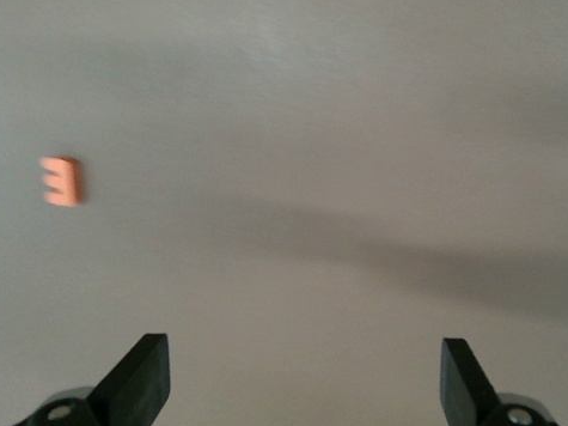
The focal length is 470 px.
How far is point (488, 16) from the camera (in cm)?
22.1
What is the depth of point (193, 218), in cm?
28.8
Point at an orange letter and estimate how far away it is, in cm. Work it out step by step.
Position in the image: (63, 178)
Edges: (59, 157), (63, 205)
Apparent size = √((63 − 59)² + (205 − 157)²) = 48 px
Actual size ≈ 3.2 cm
Depth = focal length × actual size ÷ apparent size = 470 × 3.2 ÷ 48 = 31.3 cm
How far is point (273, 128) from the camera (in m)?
0.261
